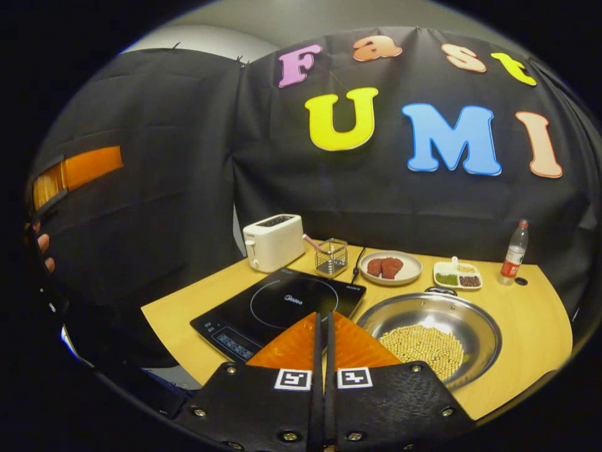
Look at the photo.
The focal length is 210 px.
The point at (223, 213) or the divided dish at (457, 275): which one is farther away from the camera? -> The point at (223, 213)
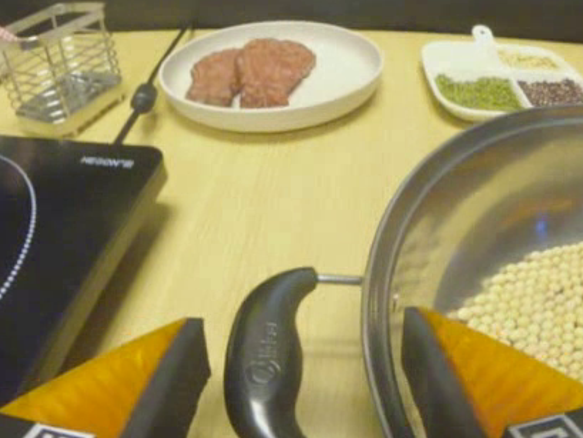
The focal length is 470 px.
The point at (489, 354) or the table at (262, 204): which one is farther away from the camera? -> The table at (262, 204)
